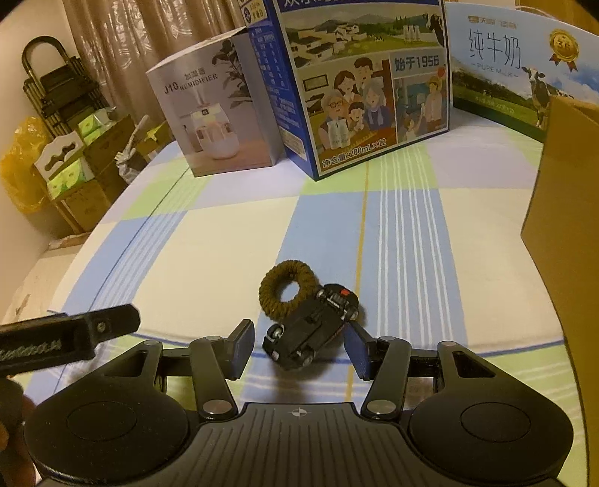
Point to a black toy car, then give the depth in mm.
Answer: 312,327, 161 mm
